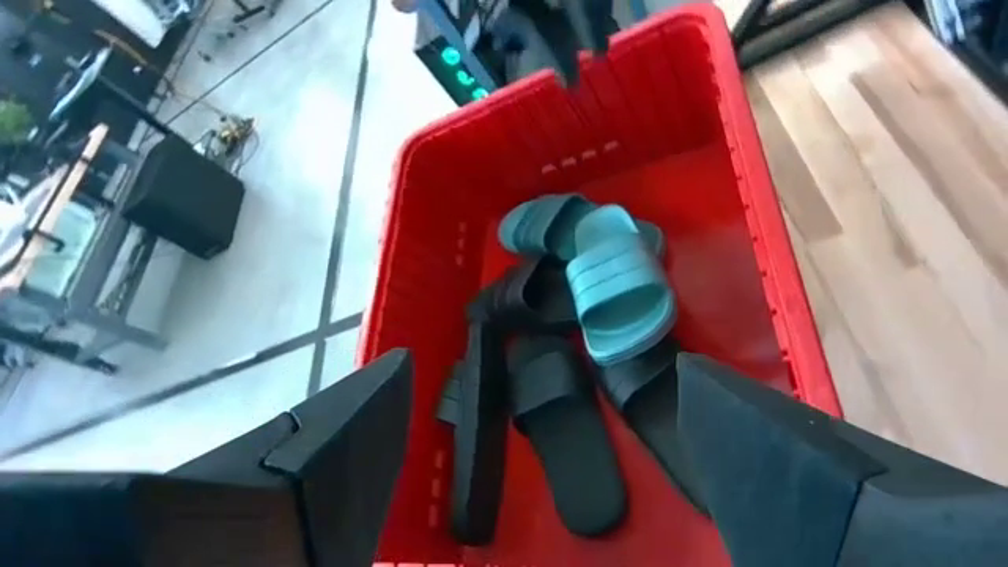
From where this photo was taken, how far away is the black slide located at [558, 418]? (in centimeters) 58.5 cm, roughly.
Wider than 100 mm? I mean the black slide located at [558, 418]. no
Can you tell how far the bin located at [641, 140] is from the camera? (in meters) Roughly 0.702 m from the viewpoint.
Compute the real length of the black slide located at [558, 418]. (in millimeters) I'd say 232 mm.
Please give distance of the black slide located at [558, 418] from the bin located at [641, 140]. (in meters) About 0.392 m apart.
